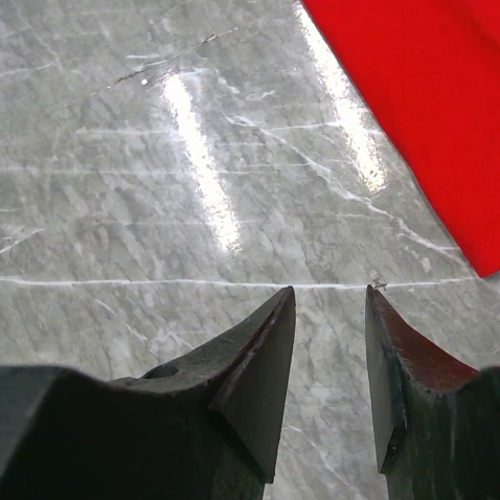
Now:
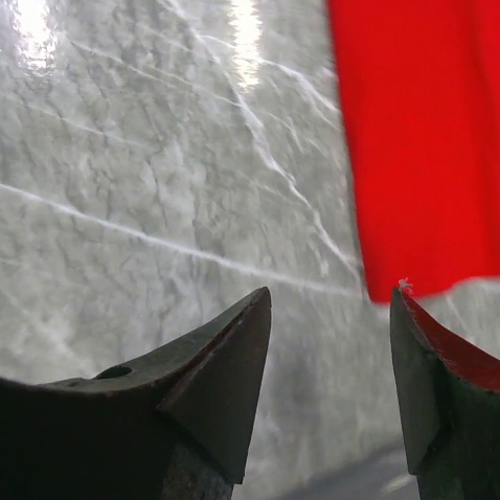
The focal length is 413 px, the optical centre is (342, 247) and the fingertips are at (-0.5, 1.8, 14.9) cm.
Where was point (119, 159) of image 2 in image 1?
[243, 236]
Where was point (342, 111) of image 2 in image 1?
[384, 131]
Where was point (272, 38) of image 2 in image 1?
[314, 108]
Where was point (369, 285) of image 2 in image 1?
[473, 265]
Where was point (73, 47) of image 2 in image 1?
[200, 177]
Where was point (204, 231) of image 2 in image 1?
[316, 266]
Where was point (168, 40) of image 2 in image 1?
[250, 144]
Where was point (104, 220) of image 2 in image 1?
[246, 282]
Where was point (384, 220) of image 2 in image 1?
[461, 200]
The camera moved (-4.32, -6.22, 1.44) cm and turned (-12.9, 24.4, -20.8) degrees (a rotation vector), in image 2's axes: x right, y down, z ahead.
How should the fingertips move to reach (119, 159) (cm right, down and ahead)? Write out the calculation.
In image 1: (243, 236)
Lens distortion: small
Corrected for the turn = (243, 236) rotated by (12.9, -24.4, 20.8) degrees = (48, 44)
Parallax in y = 44 - 159 = -115 px
Pixels from centre = 44 - 247 = -203 px
Depth = (focal length × move down - pixels from centre × move ahead) / parallax = (413 × (-6.22) - (-203) × 1.44) / (-115) = (-2568.86 - (-292.32)) / (-115) = -2276.54 / (-115) = 19.8 cm
Right of the camera = (x - centre x) × depth / focal length = (119 - 342) × 19.8 / 413 = -10.7 cm
Down from the camera = (y - centre y) × depth / focal length = (159 - 247) × 19.8 / 413 = -4.2 cm
From the fingertips = (right, down, depth) - fingertips = (-10.7, -4.2, 19.8) - (-0.5, 1.8, 14.9) = (-10.2, -6.0, 4.9) cm
Between the fingers? no
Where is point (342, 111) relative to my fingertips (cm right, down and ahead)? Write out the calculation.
In image 1: (384, 131)
Lens distortion: small
Corrected for the turn = (384, 131) rotated by (12.9, -24.4, 20.8) degrees = (265, 10)
Parallax in y = 10 - 111 = -101 px
Pixels from centre = 10 - 247 = -237 px
Depth = (focal length × move down - pixels from centre × move ahead) / parallax = (413 × (-6.22) - (-237) × 1.44) / (-101) = (-2568.86 - (-341.28)) / (-101) = -2227.58 / (-101) = 22.1 cm
Right of the camera = (x - centre x) × depth / focal length = (342 - 342) × 22.1 / 413 = 0.0 cm
Down from the camera = (y - centre y) × depth / focal length = (111 - 247) × 22.1 / 413 = -7.3 cm
From the fingertips = (right, down, depth) - fingertips = (0.0, -7.3, 22.1) - (-0.5, 1.8, 14.9) = (0.5, -9.1, 7.2) cm
Between the fingers? no
